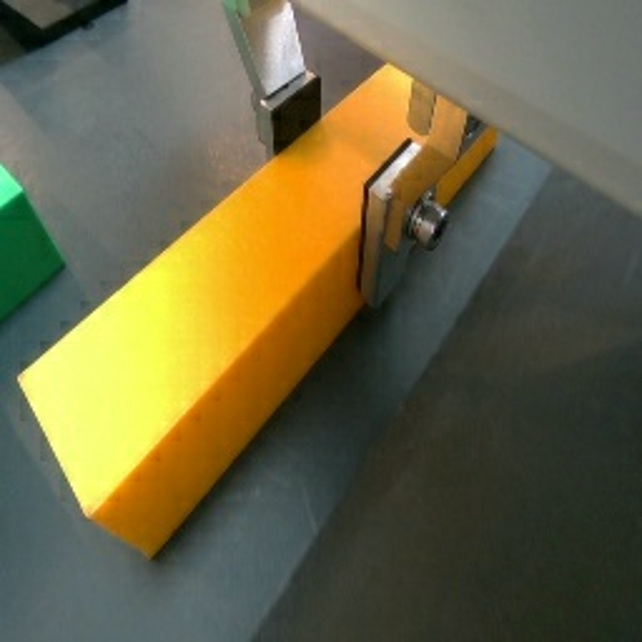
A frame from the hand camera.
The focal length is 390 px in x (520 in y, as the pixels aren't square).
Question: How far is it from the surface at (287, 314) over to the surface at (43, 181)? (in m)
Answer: around 0.153 metres

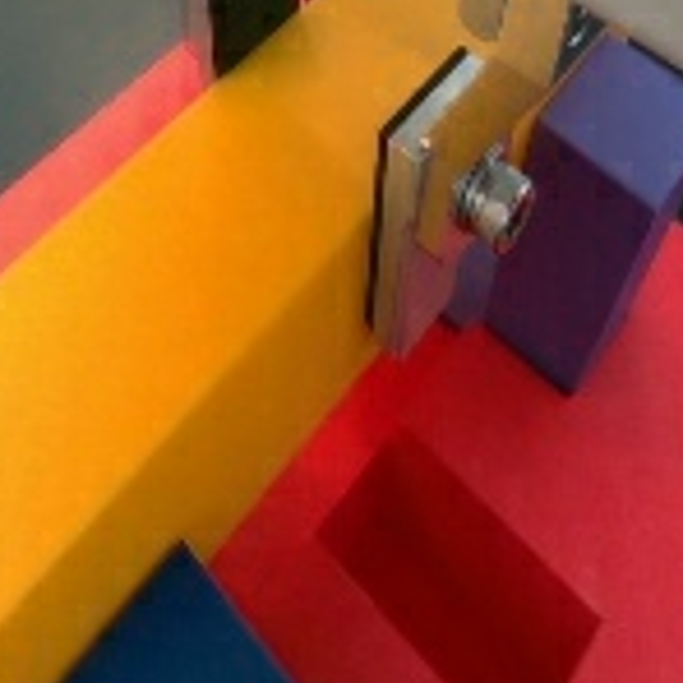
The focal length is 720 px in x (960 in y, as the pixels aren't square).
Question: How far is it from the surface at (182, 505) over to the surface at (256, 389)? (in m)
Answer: around 0.017 metres

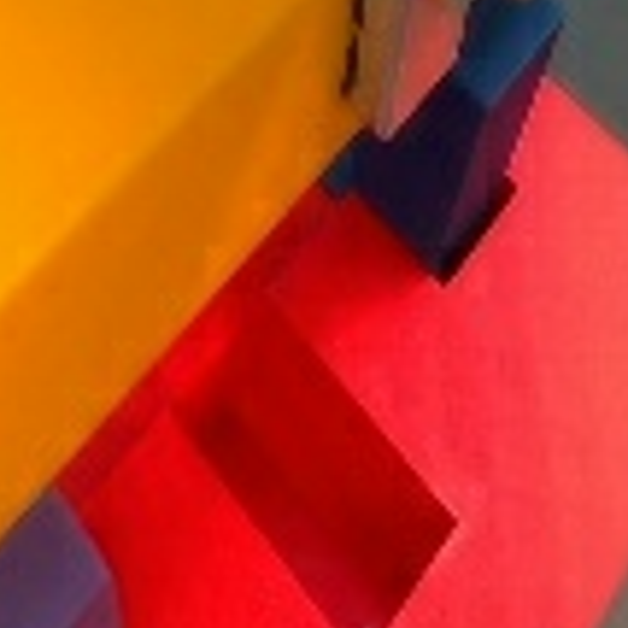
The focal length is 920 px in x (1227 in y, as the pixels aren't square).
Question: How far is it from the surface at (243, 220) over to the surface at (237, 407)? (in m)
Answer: around 0.136 metres

